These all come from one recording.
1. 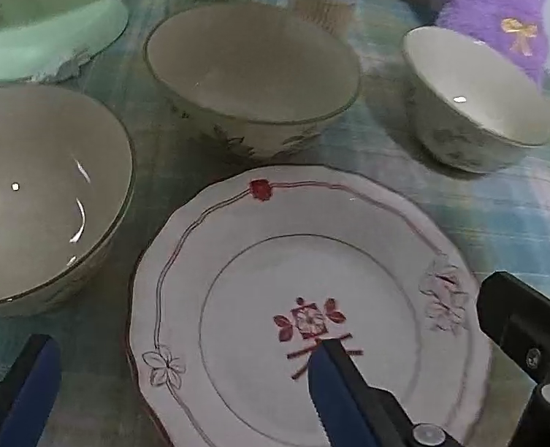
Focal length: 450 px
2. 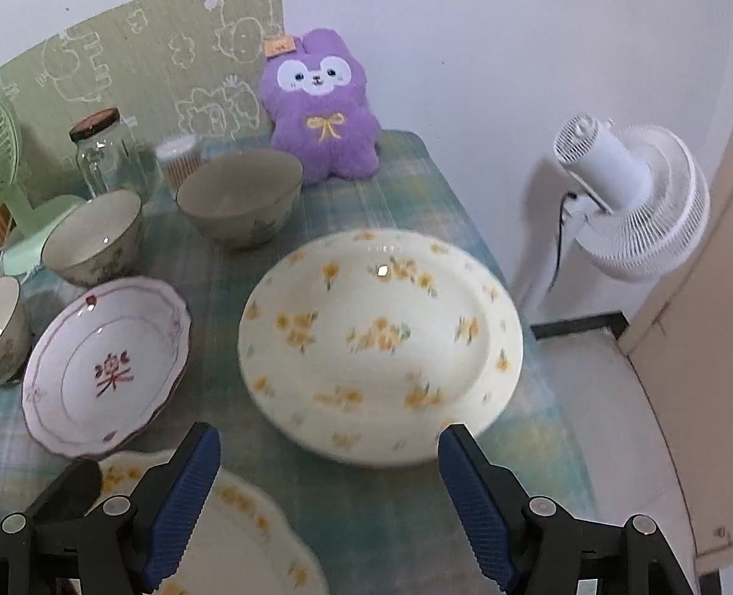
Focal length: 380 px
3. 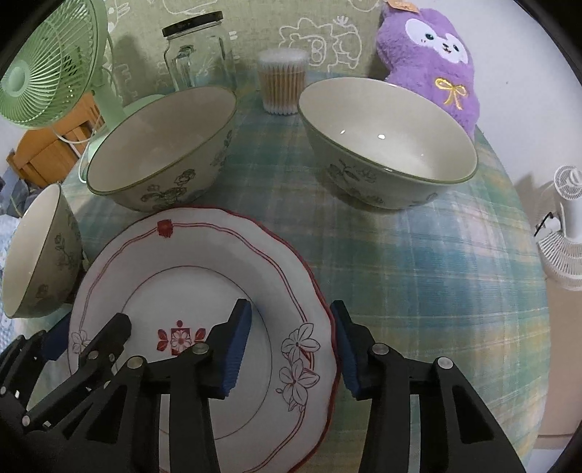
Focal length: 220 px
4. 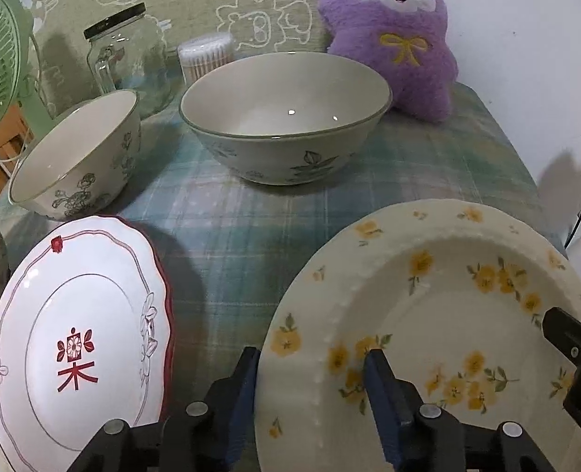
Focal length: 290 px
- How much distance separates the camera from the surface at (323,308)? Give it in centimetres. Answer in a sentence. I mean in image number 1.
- From the look of it, the surface at (323,308) is 22.7 centimeters from the camera.
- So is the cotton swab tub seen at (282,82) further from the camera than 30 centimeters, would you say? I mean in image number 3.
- No.
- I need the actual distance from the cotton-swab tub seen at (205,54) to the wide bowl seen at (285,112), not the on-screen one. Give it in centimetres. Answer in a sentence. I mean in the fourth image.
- The distance from the cotton-swab tub seen at (205,54) to the wide bowl seen at (285,112) is 11.8 centimeters.
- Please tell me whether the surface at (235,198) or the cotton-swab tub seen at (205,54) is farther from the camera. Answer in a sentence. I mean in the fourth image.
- Of the two, the surface at (235,198) and the cotton-swab tub seen at (205,54), the farther is the cotton-swab tub seen at (205,54).
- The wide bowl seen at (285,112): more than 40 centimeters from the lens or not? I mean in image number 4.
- No.
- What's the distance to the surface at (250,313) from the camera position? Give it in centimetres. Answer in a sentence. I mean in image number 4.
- From the lens, the surface at (250,313) is about 14.6 centimeters away.
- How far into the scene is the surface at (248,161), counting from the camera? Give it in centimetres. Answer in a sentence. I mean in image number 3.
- The range from the camera to the surface at (248,161) is 19.0 centimeters.
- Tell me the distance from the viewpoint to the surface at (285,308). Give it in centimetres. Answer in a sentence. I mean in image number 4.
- Measured from the camera, the surface at (285,308) is 11.3 centimeters away.
